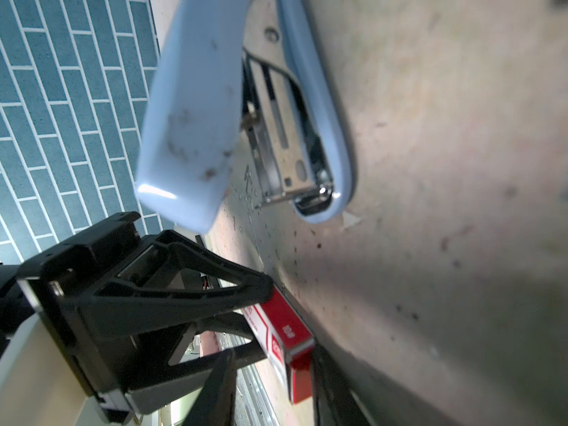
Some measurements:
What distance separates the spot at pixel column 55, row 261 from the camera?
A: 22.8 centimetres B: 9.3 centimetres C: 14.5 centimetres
B

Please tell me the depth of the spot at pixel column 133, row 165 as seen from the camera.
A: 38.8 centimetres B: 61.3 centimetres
B

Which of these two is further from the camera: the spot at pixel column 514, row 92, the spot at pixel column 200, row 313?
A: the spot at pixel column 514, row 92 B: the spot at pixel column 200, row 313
B

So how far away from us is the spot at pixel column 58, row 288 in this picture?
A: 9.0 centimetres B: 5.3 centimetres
A

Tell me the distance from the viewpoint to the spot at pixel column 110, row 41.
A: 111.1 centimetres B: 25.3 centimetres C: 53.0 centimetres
C

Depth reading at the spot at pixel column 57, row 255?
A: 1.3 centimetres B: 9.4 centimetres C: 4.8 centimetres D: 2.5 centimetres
B

